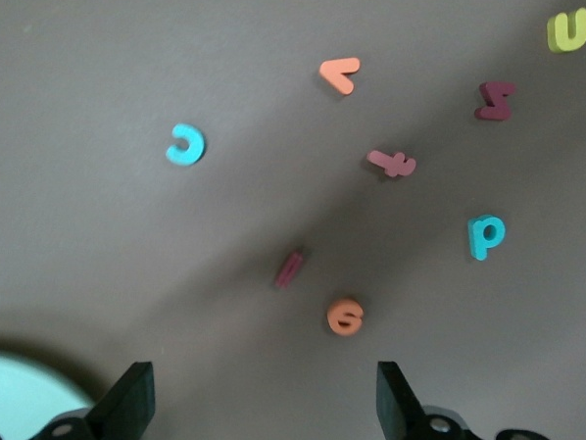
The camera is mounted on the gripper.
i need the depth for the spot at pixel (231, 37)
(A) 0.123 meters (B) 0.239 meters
(B)
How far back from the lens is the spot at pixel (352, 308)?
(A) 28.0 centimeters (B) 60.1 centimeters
(A)
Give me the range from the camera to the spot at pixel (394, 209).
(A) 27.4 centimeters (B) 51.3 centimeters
(A)
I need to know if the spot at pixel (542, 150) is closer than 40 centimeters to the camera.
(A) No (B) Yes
(B)
